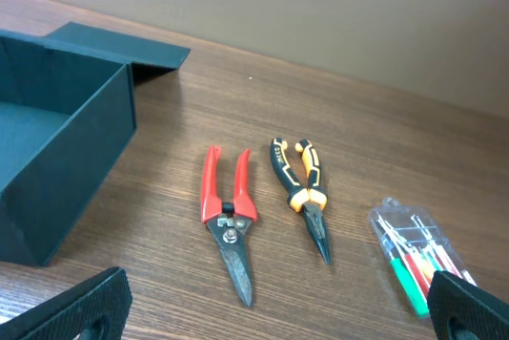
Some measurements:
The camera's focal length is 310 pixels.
The side of the gripper that the red pliers is on is the left.
